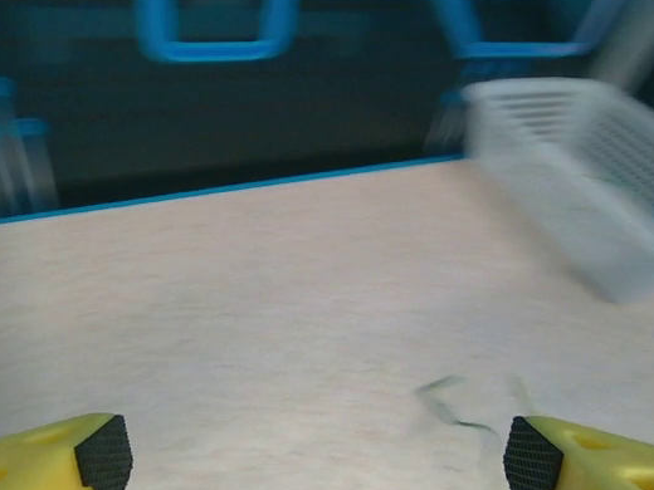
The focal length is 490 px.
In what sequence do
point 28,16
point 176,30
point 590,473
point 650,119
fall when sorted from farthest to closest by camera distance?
1. point 650,119
2. point 176,30
3. point 28,16
4. point 590,473

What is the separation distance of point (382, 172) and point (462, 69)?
6.30 inches

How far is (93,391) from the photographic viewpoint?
0.355m

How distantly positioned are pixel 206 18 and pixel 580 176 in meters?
0.408

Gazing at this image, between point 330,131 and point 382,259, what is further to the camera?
point 330,131

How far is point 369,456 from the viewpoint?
364mm

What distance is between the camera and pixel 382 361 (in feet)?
1.412

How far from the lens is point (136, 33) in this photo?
1.379 feet

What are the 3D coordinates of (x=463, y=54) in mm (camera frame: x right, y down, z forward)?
(167, -233, 611)

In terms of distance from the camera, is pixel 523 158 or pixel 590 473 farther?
pixel 523 158

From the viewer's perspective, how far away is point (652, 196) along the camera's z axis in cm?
68.6

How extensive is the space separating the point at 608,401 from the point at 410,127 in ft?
1.286

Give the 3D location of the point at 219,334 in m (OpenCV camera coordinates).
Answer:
(-0.092, 0.077, 0.414)

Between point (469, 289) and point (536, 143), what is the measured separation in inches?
7.43

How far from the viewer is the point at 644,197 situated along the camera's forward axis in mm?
693

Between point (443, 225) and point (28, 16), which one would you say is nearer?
point (28, 16)

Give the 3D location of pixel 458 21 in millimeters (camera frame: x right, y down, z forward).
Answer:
(150, -256, 573)

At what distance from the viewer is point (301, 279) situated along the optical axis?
1.576 feet

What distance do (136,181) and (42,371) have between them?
230 millimetres

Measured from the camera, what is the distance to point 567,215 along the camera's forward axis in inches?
22.19

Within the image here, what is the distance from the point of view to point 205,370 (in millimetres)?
388

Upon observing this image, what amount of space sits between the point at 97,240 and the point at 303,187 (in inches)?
9.41

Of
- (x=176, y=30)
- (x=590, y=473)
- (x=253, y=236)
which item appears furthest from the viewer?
(x=253, y=236)
